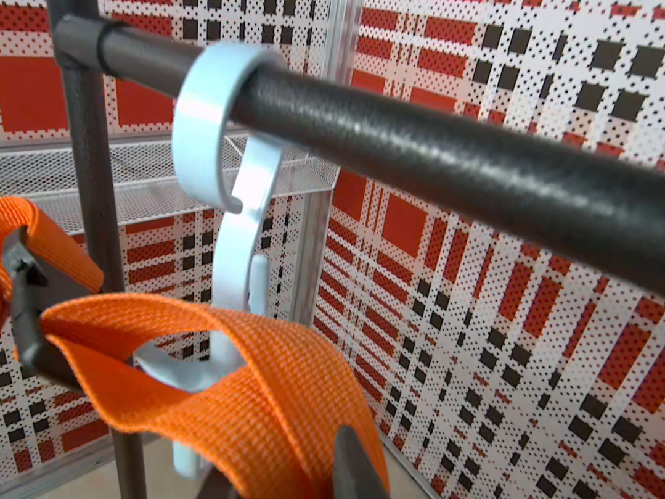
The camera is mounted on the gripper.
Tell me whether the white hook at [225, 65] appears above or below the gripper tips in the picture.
above

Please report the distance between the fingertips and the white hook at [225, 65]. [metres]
0.090 m

